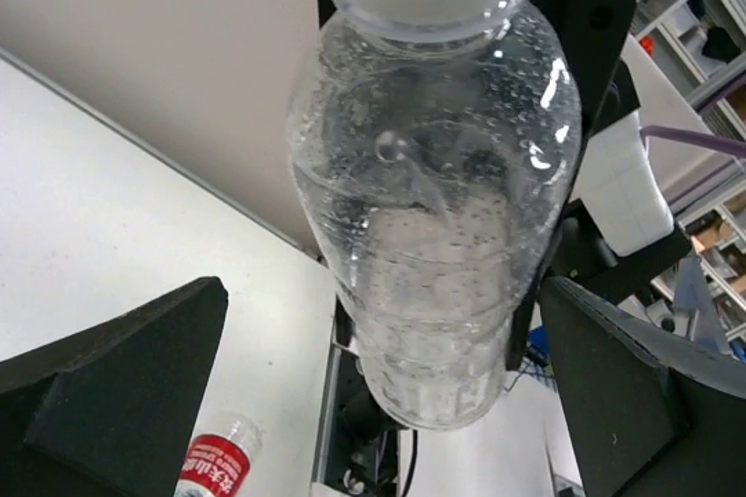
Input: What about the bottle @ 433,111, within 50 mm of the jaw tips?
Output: no
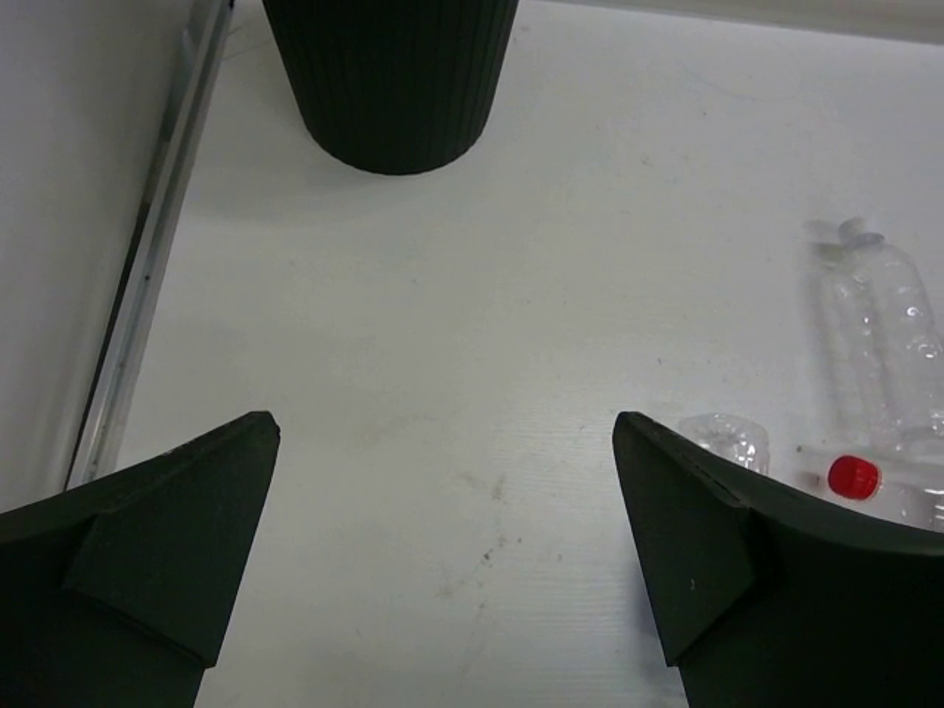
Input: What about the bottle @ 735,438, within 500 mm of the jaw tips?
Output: yes
